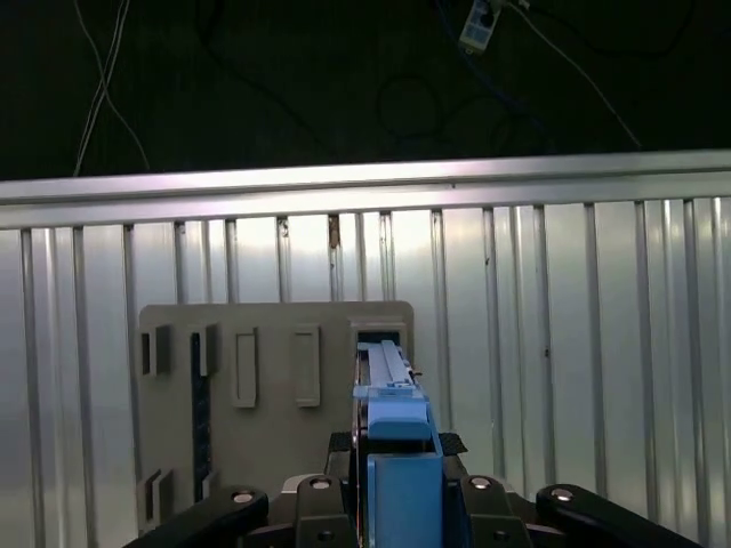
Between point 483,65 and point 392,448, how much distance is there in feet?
4.10

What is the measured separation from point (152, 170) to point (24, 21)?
52.5 cm

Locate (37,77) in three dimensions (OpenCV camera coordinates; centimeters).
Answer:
(-86.0, -53.4, 118.4)

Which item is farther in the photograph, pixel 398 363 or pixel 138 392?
pixel 138 392

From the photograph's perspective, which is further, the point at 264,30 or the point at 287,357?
the point at 264,30

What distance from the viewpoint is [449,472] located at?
129 mm

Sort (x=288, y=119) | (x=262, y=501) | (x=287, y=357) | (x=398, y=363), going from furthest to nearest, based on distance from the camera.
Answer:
1. (x=288, y=119)
2. (x=287, y=357)
3. (x=398, y=363)
4. (x=262, y=501)

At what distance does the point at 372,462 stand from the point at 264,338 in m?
0.23

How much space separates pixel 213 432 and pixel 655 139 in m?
1.31

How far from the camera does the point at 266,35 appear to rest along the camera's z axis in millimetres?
1179

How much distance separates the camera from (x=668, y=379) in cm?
35.1

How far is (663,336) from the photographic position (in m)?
0.35

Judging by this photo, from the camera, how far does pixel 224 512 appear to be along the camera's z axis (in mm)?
100

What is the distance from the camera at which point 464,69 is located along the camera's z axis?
3.871 feet

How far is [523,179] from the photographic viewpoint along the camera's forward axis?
354 millimetres

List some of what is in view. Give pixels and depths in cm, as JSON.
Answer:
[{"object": "disk", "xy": [394, 387], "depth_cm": 15.6}, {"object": "fixture", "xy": [274, 377], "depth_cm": 34.2}]

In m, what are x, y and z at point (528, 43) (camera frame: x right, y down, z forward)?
(0.436, -0.619, 1.182)

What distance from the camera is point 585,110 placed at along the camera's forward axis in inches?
46.56
